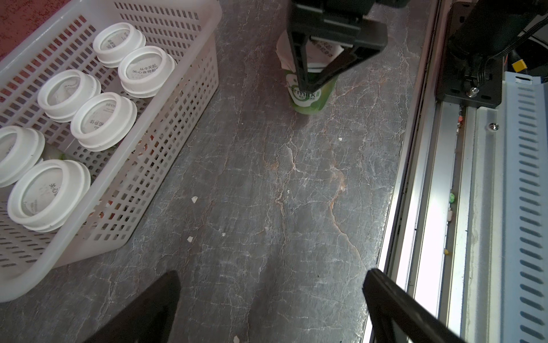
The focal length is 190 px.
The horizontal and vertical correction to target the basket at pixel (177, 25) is 14.5 cm to the left and 14.0 cm up.
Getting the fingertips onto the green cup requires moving 4.0 cm to the right, 5.2 cm up and 16.9 cm forward.
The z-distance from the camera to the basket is 29.5 cm.
